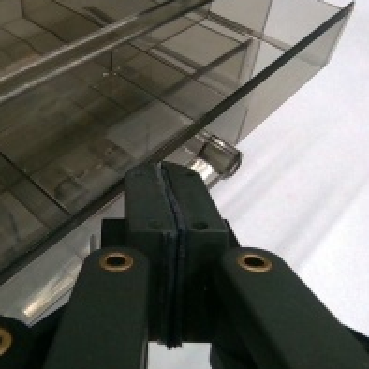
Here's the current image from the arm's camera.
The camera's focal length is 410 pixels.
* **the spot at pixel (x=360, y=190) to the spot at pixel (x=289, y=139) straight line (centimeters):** 5.2
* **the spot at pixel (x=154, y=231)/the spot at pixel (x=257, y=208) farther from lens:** spot at pixel (x=257, y=208)
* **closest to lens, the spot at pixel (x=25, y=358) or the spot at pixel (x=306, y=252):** spot at pixel (x=25, y=358)
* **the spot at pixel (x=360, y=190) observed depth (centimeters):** 25.1
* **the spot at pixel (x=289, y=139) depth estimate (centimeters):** 27.4
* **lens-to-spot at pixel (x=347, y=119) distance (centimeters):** 29.5
